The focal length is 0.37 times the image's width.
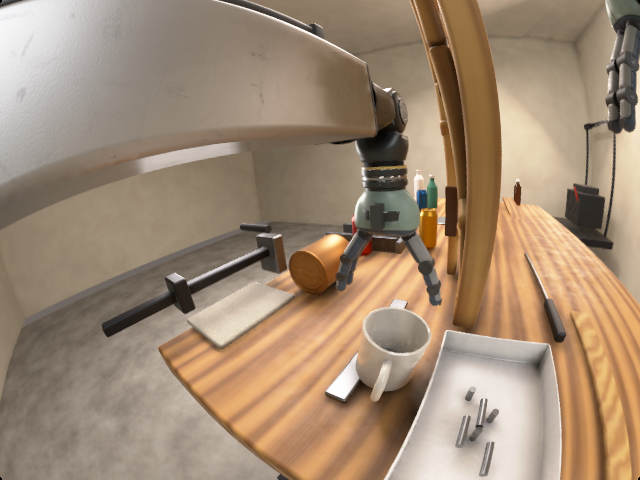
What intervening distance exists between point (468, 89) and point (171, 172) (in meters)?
4.73

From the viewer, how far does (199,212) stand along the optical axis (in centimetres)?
436.7

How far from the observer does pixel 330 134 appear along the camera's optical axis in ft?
0.44

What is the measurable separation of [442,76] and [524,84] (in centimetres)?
374.1

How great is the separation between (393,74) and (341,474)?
4186 millimetres

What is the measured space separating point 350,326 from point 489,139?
378 millimetres

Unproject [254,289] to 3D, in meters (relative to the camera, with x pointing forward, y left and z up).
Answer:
(0.582, 0.165, -0.125)

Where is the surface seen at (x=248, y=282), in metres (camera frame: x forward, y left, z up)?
(2.562, 0.796, -0.473)

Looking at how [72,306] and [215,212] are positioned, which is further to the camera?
[215,212]

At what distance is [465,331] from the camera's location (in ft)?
1.16

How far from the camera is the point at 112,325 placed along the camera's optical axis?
0.29 meters

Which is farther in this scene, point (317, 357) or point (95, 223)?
point (95, 223)

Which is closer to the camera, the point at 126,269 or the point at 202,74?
the point at 202,74

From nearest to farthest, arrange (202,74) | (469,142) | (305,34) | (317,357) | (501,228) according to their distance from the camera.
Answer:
(202,74) < (305,34) < (469,142) < (317,357) < (501,228)

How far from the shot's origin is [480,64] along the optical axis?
0.528 feet

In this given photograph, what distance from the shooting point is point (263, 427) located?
0.767 feet

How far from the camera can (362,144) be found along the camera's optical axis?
271 millimetres

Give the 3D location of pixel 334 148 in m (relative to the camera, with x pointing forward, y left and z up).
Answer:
(4.062, -0.259, 1.631)

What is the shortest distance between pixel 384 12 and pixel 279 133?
3345mm

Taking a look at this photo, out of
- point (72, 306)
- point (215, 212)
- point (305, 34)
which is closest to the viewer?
point (305, 34)

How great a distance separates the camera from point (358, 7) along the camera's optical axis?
1823 millimetres

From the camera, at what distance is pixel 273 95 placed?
0.09m

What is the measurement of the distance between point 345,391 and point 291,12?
326.8cm
